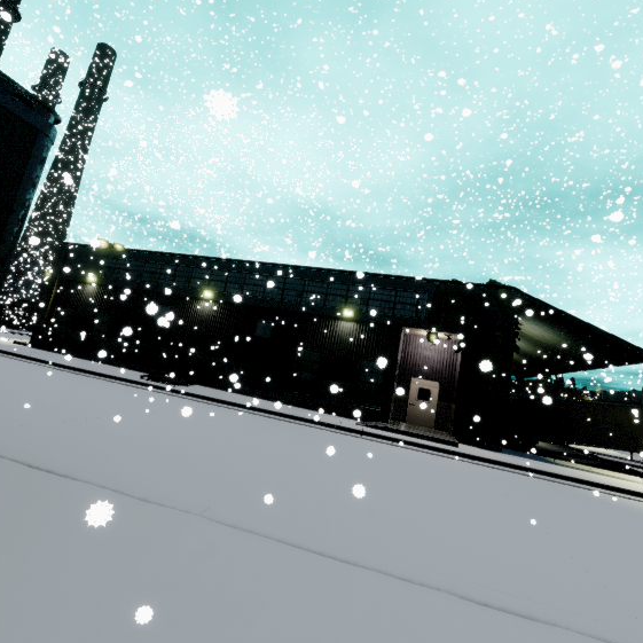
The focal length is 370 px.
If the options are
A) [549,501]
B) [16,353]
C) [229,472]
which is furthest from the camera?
[16,353]

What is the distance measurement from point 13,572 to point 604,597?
22.8 feet

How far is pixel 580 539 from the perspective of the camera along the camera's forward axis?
765 cm

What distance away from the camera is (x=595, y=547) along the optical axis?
731cm

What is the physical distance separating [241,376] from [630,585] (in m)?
18.1

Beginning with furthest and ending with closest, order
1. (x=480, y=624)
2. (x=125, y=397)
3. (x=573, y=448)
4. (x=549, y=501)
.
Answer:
(x=573, y=448), (x=125, y=397), (x=549, y=501), (x=480, y=624)

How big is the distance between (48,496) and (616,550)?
9690 millimetres

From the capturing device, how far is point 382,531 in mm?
6038

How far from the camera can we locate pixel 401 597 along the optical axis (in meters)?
3.73

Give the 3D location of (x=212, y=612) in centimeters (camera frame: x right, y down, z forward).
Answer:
(-87, 230, 299)

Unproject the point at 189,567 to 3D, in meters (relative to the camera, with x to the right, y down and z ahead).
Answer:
(-1.24, 2.30, 3.52)

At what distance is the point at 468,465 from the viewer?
44.7 ft

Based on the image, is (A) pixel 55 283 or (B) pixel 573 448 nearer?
(A) pixel 55 283

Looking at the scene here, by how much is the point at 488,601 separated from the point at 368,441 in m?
11.0

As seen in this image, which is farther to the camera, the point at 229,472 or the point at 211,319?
the point at 211,319

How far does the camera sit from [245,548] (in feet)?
13.3

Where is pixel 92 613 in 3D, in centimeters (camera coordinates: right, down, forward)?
(-166, 211, 271)

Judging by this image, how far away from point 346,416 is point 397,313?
6077 mm

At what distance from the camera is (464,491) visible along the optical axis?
9.76 m

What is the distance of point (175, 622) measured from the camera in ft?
9.17

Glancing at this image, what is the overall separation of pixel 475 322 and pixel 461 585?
15903mm

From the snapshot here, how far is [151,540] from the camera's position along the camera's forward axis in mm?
3862

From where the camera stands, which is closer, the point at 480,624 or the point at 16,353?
the point at 480,624
